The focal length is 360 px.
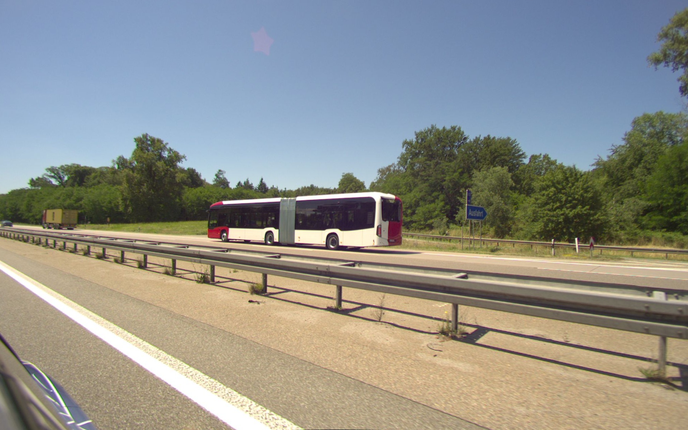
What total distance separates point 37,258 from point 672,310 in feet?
60.5

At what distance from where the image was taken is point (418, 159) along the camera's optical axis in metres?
74.4

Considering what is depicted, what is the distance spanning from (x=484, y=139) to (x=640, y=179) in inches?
1268

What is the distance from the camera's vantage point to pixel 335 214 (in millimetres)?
24340

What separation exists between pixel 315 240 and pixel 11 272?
14.5 meters

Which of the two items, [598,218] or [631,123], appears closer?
[598,218]

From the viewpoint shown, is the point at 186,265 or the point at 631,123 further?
the point at 631,123

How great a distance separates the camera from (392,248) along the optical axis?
18.7 metres

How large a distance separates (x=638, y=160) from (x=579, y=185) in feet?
83.2

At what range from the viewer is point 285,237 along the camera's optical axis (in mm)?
24281

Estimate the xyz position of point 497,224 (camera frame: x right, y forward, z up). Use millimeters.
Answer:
(21147, 47490, -1340)

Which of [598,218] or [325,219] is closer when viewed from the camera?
[325,219]

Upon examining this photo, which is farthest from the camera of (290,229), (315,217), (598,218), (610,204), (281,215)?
(610,204)

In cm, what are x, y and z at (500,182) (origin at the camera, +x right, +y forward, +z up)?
(2124, 4697, 392)

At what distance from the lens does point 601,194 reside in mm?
34425

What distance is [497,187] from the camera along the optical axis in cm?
4740

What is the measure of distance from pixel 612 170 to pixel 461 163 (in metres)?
27.4

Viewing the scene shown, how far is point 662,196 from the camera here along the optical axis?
1734 inches

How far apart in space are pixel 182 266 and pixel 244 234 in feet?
50.7

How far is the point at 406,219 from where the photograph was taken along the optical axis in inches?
719

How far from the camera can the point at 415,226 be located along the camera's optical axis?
18698 millimetres

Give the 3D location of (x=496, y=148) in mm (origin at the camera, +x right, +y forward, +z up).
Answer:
(30807, 69886, 12412)

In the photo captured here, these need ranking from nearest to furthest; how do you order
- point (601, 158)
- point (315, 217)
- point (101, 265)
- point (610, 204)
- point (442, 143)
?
point (101, 265)
point (315, 217)
point (610, 204)
point (601, 158)
point (442, 143)
